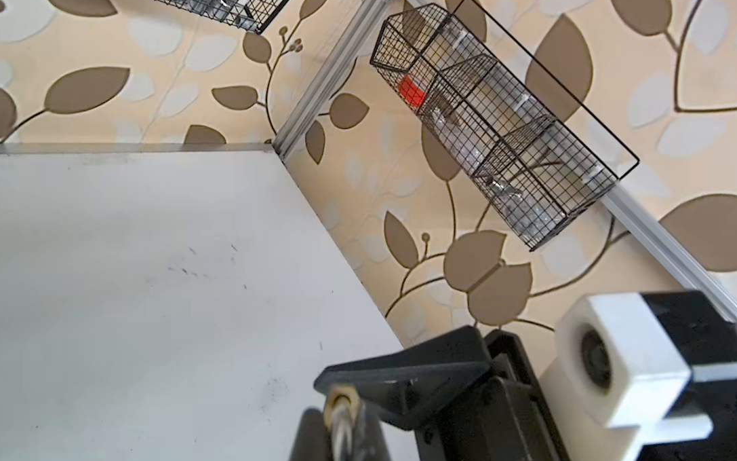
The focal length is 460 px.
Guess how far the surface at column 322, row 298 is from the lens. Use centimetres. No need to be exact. 77
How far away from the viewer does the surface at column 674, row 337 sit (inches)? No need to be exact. 6
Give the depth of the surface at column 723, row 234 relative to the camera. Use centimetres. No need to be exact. 61
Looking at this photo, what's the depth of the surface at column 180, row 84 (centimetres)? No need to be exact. 69
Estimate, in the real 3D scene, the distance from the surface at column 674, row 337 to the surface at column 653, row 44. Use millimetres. 611
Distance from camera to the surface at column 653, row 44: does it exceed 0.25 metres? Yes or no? yes
